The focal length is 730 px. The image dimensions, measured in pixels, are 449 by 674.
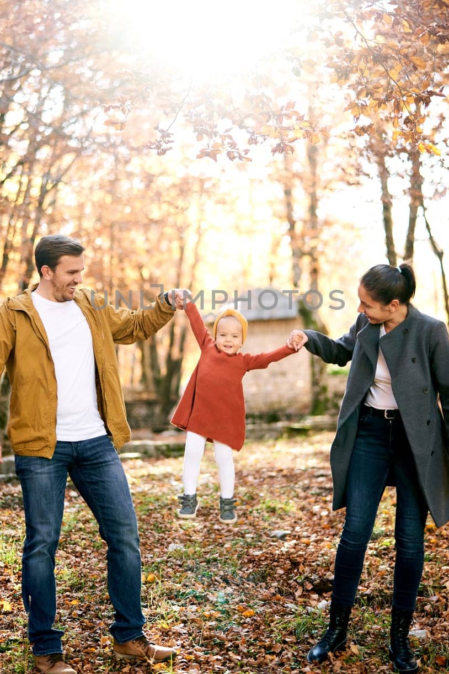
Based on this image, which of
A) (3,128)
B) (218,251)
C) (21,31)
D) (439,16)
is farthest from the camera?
(218,251)

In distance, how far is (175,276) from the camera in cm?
2483

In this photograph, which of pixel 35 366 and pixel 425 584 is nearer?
pixel 35 366

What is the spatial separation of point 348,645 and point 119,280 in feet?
48.6

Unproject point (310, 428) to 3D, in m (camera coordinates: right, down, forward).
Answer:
(2.01, 2.13, 17.30)

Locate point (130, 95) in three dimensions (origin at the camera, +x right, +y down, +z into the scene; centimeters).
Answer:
(-78, -200, 594)

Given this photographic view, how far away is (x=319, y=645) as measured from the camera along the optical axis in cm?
435

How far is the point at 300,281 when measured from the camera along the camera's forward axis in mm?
21035

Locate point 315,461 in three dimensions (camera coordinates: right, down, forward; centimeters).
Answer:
(139, 189, 1126)

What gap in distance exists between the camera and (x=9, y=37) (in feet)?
30.4

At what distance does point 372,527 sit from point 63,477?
1.78 meters

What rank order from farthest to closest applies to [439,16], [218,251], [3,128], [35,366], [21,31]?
[218,251], [3,128], [21,31], [439,16], [35,366]

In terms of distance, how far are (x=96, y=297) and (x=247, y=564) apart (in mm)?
2776

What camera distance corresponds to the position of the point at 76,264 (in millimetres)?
4223

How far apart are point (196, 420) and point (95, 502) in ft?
6.31

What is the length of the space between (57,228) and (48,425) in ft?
39.0

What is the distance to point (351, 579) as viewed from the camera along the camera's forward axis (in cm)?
424

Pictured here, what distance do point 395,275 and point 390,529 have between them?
126 inches

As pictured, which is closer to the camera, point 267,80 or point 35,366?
point 35,366

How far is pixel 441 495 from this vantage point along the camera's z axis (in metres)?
4.20

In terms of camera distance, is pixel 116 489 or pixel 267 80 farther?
pixel 267 80

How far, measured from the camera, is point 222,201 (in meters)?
20.3

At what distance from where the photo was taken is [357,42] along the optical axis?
8190 mm
